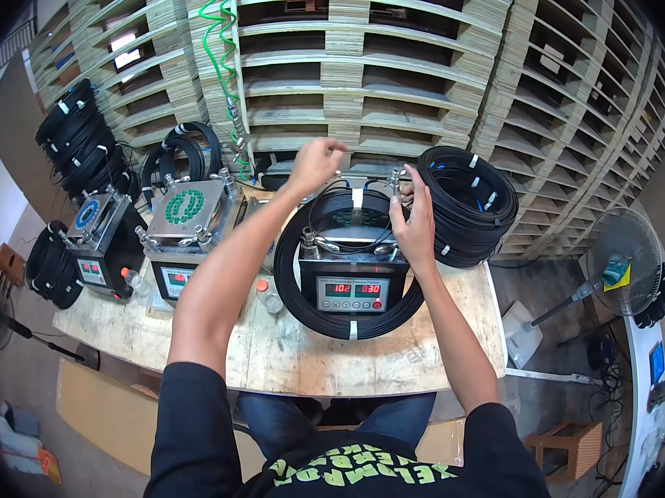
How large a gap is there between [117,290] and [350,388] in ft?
2.593

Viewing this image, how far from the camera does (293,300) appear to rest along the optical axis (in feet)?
1.660

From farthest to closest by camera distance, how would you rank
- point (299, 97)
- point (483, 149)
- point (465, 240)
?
point (483, 149), point (299, 97), point (465, 240)

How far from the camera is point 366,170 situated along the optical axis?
1.079m

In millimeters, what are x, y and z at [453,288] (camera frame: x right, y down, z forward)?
(374, 120, 719)

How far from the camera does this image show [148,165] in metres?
0.820

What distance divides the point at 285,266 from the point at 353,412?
2.189 ft

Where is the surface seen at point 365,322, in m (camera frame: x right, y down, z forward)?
(0.072, 0.158, 0.531)

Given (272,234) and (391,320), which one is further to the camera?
(391,320)

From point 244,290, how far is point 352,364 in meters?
0.408

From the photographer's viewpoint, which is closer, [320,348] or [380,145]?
[320,348]

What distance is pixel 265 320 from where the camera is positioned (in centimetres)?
65.3

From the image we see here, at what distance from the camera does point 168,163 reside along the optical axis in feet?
2.872

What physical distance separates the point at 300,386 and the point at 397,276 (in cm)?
35.7

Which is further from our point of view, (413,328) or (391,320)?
(413,328)

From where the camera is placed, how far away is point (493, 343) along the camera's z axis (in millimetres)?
606

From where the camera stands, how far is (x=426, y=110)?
953 mm

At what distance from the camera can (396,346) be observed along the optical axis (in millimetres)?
617

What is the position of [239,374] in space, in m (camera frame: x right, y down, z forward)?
(-0.238, 0.321, 0.564)

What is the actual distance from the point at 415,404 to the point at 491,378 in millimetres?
334

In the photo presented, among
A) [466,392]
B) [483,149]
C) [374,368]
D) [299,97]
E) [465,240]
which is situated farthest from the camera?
[483,149]

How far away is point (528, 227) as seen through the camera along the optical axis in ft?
4.646

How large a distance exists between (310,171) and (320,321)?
304 millimetres
